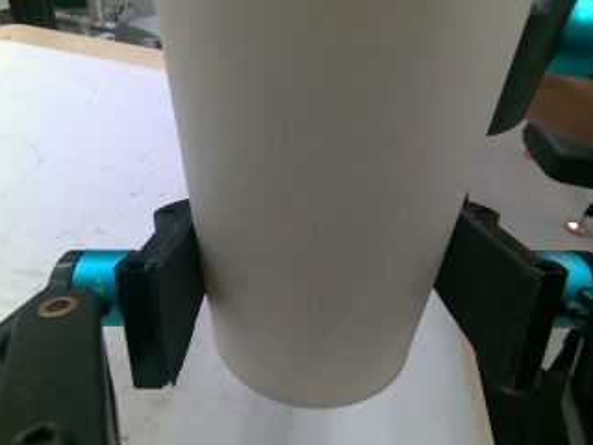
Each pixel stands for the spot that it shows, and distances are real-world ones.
Measured point to point, the point at (473, 243) and the point at (115, 119) are 353 mm apart.
Measured point to point, the point at (510, 293) and the point at (156, 190) are 258 mm apart.
Measured point to point, the point at (36, 254) and the point at (443, 152) are 241 mm apart.
Subtracting the depth of the point at (473, 243) from that of the point at (156, 190) gives 201 mm.
